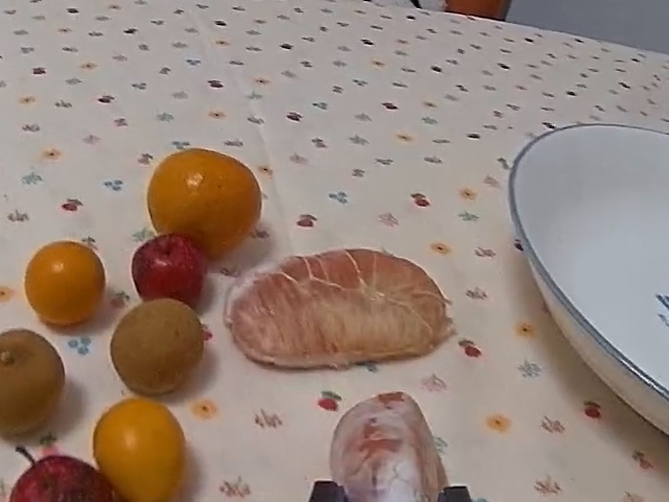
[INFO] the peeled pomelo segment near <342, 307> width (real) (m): 0.035
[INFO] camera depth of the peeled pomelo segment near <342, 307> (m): 0.234
